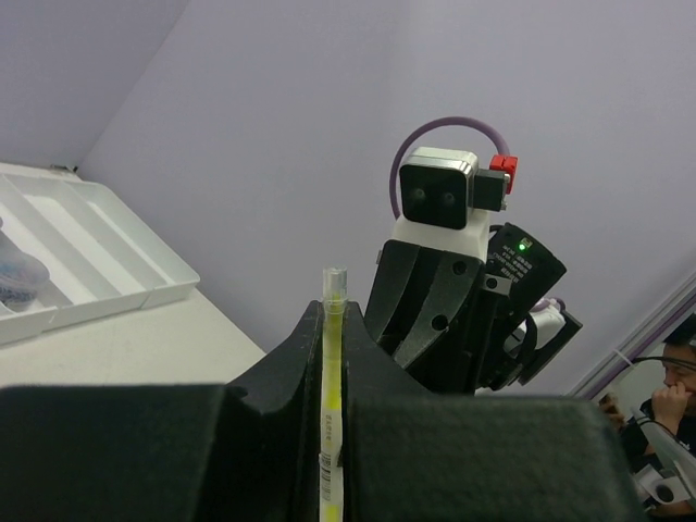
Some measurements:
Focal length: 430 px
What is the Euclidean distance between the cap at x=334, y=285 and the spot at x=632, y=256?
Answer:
29 inches
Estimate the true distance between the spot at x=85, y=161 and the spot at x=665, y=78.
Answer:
43 inches
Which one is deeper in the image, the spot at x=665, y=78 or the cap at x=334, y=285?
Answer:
the spot at x=665, y=78
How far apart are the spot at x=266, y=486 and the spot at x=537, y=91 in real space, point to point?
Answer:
32 inches
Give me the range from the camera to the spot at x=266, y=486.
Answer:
2 inches
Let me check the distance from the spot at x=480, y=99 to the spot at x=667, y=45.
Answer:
11 inches
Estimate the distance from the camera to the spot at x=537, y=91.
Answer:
28 inches
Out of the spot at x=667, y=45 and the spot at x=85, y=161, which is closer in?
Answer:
the spot at x=667, y=45
